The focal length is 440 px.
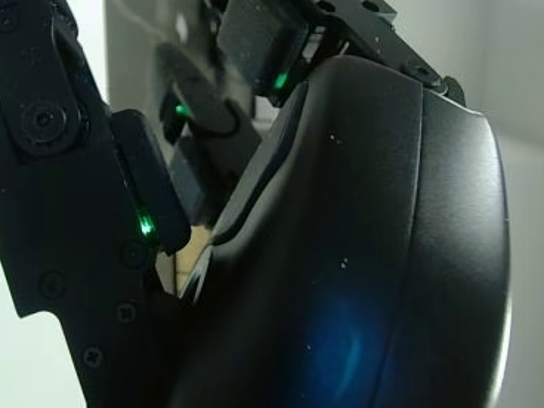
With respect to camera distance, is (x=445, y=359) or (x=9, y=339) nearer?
(x=445, y=359)

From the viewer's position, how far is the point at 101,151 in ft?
0.230

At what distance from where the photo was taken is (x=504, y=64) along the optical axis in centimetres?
409.7

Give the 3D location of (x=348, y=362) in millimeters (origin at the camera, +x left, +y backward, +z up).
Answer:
(-9, -60, -20)

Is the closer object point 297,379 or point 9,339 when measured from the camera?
point 297,379

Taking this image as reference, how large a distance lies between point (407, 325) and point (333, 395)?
13 millimetres

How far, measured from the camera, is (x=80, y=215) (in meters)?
0.068

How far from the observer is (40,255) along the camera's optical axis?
0.220ft

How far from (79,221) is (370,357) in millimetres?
46

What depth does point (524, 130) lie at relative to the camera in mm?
4069

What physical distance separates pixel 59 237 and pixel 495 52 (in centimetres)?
472.1

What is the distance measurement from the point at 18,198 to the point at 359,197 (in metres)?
0.053

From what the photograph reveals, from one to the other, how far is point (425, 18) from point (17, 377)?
4.335 m

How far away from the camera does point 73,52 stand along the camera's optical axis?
0.071 m

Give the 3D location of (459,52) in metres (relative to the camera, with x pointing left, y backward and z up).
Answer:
(-1.643, -4.185, 1.358)

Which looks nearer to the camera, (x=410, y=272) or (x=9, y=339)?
(x=410, y=272)

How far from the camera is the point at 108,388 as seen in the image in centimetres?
6.8

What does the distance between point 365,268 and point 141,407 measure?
40 mm

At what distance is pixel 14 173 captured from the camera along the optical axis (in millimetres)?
66

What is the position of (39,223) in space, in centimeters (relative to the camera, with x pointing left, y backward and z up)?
(3.7, -6.7, -0.4)

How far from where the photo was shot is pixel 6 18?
65 millimetres
